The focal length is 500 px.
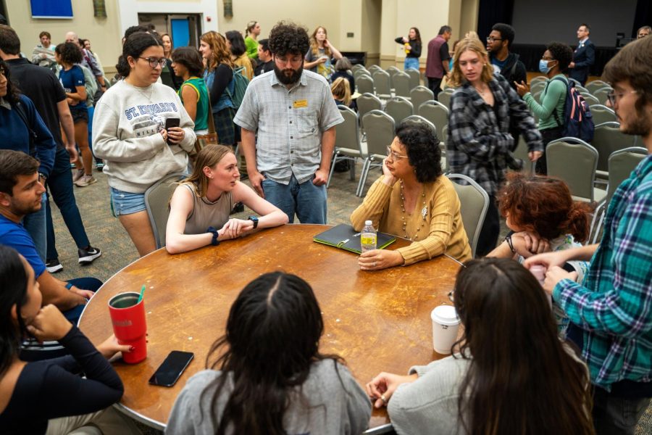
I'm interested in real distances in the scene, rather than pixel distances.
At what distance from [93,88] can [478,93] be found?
5.00 meters

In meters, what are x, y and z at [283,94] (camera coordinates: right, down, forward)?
(-0.25, -0.74, 3.02)

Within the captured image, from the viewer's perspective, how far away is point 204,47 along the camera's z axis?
5012 mm

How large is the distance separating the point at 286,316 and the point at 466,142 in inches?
88.3

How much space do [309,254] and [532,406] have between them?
130cm

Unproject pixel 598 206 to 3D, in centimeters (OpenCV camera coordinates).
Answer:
(209, -9, 387)

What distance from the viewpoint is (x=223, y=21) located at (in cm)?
1329

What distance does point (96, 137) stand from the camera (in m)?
2.67

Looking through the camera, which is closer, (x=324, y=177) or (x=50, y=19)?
(x=324, y=177)

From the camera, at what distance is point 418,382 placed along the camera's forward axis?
1244 mm

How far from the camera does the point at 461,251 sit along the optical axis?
7.89 ft

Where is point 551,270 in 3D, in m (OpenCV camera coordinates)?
(0.65, 0.15, 1.46)

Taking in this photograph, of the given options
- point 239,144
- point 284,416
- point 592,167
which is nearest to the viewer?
point 284,416

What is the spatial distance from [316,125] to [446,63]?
23.0 feet

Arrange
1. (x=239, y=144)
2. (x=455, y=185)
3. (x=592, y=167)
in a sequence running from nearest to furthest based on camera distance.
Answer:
(x=455, y=185) < (x=592, y=167) < (x=239, y=144)

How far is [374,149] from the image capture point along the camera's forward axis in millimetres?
5285

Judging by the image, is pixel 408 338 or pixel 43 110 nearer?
pixel 408 338

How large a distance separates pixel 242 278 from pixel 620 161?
292cm

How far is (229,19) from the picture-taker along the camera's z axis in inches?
527

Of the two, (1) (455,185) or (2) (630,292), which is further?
(1) (455,185)

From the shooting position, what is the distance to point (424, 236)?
2.42 metres

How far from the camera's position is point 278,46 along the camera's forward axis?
9.25ft

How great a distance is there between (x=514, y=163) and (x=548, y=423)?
7.60ft
